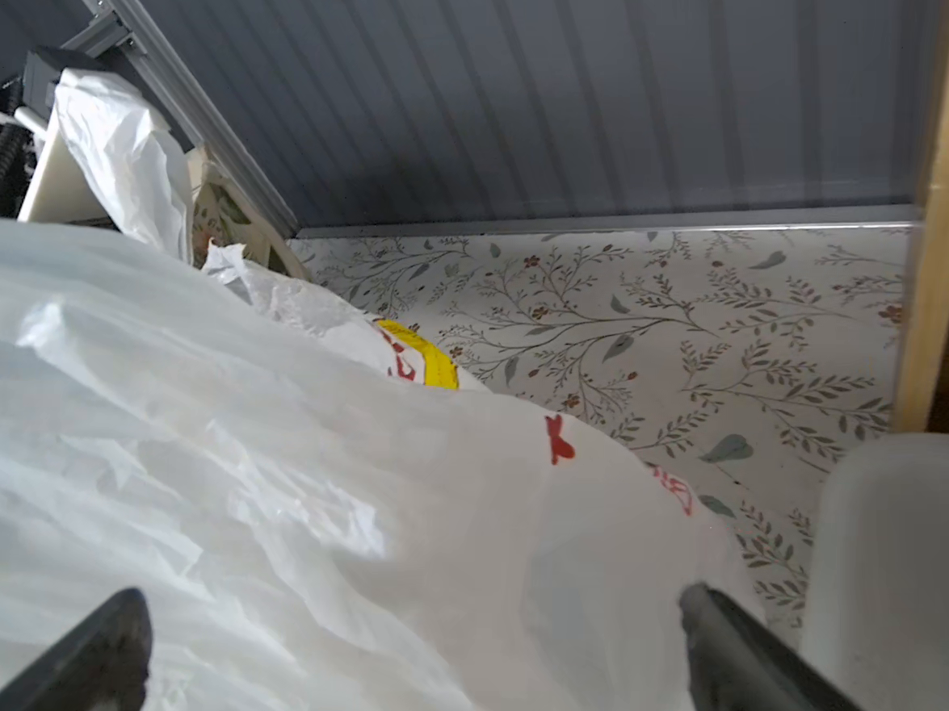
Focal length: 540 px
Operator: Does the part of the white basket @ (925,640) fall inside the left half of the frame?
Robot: no
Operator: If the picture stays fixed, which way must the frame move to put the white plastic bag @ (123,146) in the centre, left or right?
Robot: left
